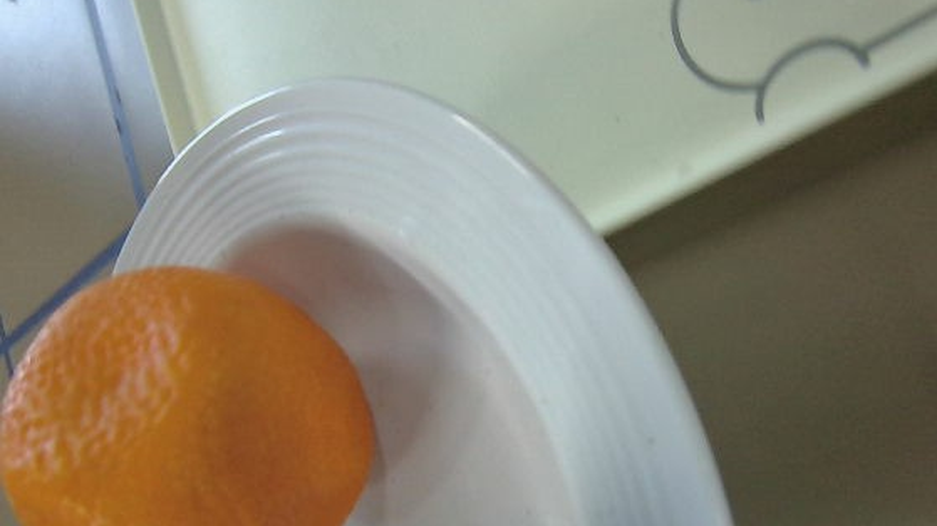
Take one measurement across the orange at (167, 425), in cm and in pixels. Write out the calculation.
Actual size: about 8.1 cm
Opposite edges: (26, 355), (347, 515)
Size in pixels = sqrt((347 - 26)^2 + (515 - 355)^2) = 359 px
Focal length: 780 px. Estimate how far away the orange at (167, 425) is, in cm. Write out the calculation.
Depth = focal length * actual size / size in pixels = 780 * 8.1 / 359 = 17.6 cm
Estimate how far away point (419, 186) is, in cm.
14.4
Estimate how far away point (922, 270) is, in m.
0.204
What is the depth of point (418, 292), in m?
0.167
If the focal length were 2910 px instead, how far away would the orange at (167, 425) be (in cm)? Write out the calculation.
Depth = focal length * actual size / size in pixels = 2910 * 8.1 / 359 = 65.7 cm
